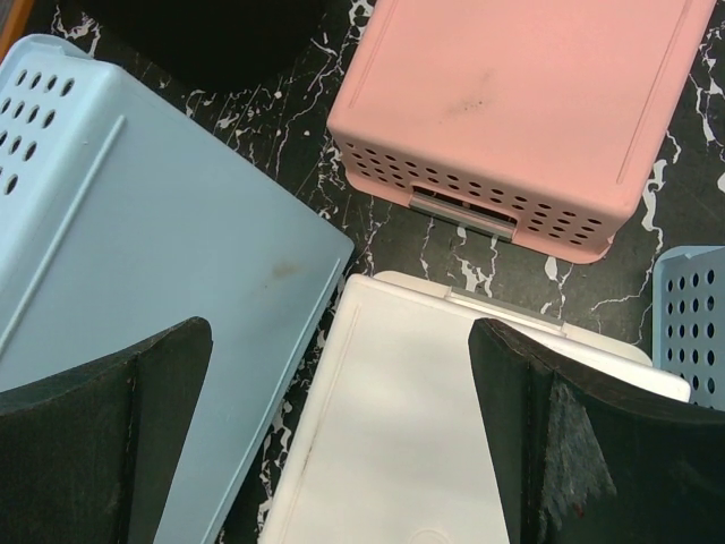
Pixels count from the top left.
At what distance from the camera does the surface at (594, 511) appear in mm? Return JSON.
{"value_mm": 75}
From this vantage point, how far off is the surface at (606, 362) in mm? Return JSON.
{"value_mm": 230}
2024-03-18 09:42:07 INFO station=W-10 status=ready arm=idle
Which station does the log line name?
The log line names station W-10.
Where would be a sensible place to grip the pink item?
By its edge or slot
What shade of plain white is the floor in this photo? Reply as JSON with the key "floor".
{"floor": "not plain white; it is dark with pale marble-like veins"}
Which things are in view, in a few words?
Pink, white and blue plastic baskets, a black object, dark gripper fingers
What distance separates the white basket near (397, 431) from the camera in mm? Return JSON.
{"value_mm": 253}
